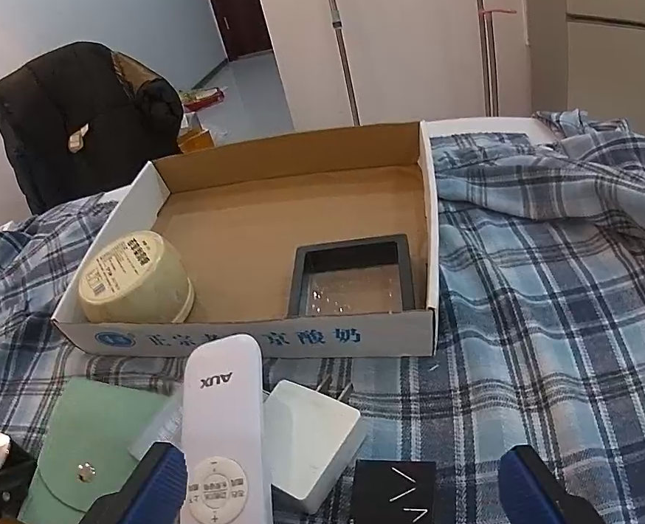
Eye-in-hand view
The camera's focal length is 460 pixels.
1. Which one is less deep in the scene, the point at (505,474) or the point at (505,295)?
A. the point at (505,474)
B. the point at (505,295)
A.
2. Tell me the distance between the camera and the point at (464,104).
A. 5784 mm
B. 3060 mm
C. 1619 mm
C.
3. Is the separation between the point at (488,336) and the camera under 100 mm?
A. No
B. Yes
A.
